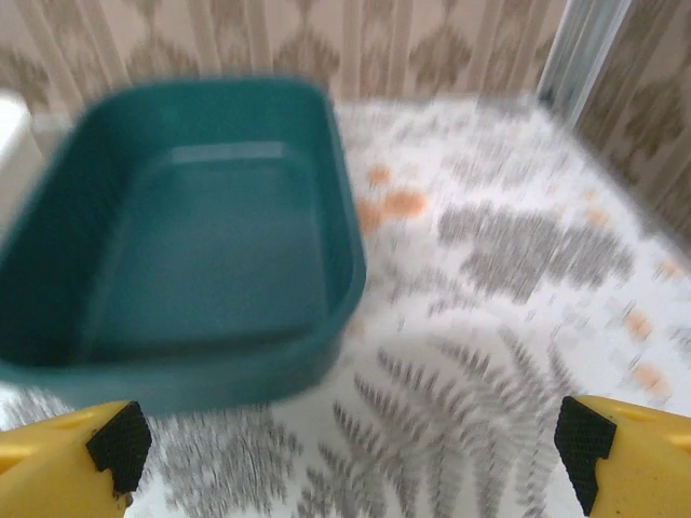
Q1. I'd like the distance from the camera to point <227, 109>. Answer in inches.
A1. 12.7

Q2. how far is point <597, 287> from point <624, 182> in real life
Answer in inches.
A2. 8.3

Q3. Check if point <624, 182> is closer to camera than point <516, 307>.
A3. nope

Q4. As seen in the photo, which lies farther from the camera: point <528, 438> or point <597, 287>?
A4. point <597, 287>

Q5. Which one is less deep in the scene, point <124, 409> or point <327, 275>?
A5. point <124, 409>

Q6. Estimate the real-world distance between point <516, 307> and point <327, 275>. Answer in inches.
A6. 4.5

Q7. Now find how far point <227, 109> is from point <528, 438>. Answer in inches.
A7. 11.6

